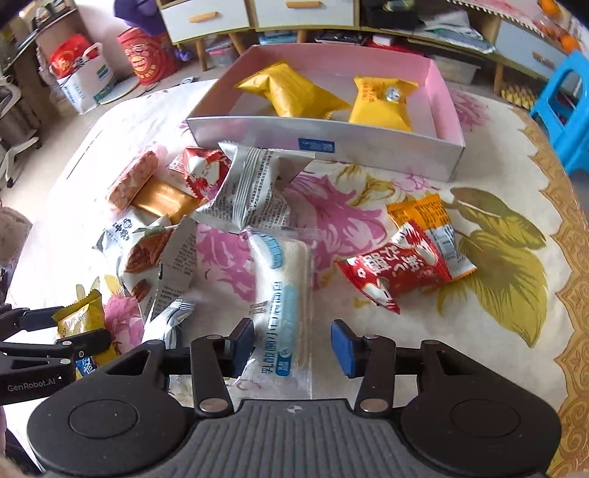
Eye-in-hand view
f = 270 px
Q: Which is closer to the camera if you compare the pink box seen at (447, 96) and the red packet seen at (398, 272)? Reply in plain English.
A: The nearer to the camera, of the pink box seen at (447, 96) and the red packet seen at (398, 272), is the red packet.
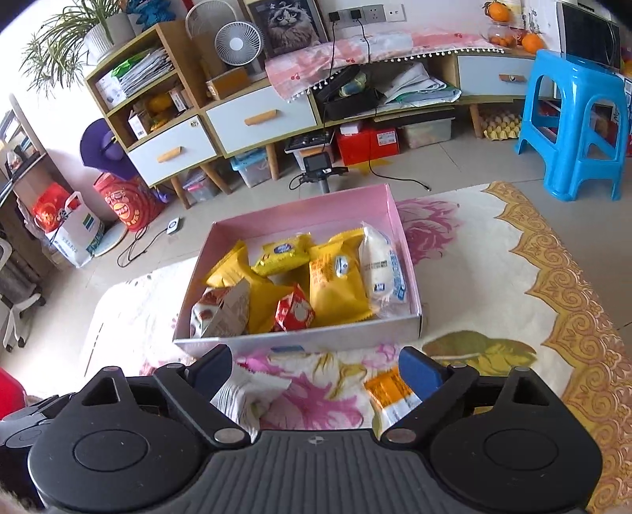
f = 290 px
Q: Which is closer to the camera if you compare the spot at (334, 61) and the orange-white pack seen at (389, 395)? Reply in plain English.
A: The nearer to the camera, of the spot at (334, 61) and the orange-white pack seen at (389, 395), is the orange-white pack seen at (389, 395).
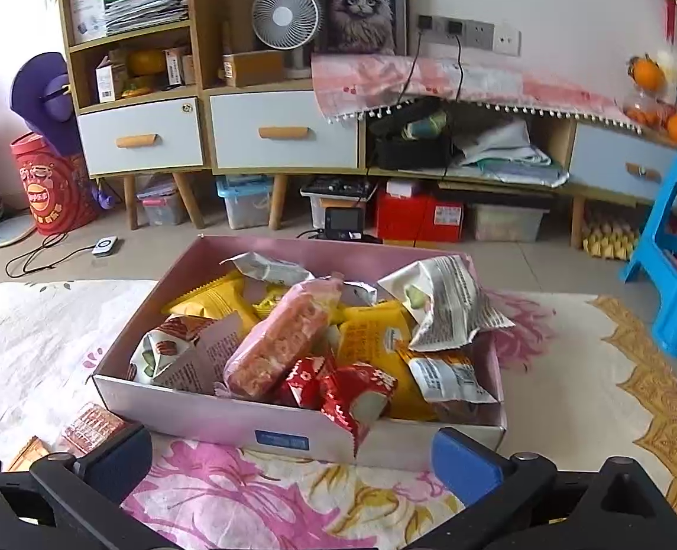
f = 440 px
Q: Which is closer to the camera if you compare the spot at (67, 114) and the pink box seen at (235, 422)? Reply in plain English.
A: The nearer to the camera, of the spot at (67, 114) and the pink box seen at (235, 422), is the pink box seen at (235, 422).
